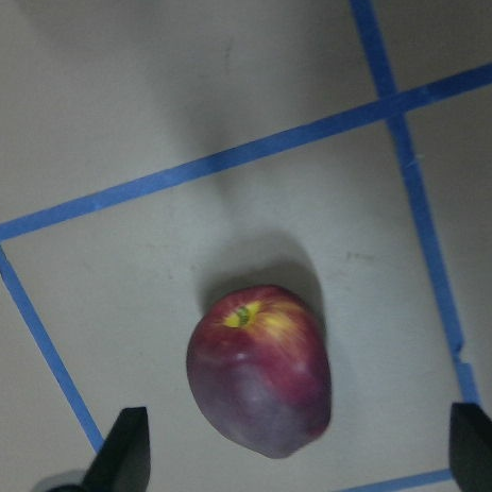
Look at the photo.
The dark apple: how wide in mm? About 71 mm
What distance separates the dark apple from the camera in mm? About 236 mm
